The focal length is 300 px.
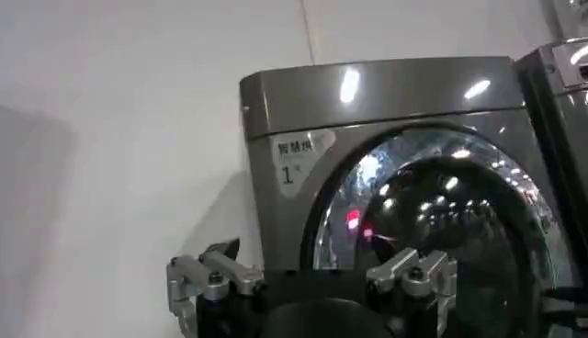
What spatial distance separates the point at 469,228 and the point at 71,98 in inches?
57.20

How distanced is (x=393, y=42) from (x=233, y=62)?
35.44 inches

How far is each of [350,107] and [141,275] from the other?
1.010 m

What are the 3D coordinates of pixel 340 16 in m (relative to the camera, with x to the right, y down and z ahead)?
(0.242, -0.832, 1.602)

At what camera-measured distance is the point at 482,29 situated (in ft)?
6.097

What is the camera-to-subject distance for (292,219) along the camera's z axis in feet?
1.845

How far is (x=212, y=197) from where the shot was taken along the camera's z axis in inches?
49.48

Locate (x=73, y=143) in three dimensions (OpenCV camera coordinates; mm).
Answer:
(-865, -114, 1177)

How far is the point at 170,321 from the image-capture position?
1.126 m

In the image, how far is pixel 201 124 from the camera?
1307mm

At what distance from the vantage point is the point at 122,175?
1199mm

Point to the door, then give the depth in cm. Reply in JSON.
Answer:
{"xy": [441, 220], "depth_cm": 65.2}

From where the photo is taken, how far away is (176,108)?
1.297 meters

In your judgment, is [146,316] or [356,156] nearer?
[356,156]

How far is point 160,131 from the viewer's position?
1.265m

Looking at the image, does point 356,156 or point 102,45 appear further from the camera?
point 102,45

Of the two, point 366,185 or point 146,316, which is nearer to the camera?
point 366,185

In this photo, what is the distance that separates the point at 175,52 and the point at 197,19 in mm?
198
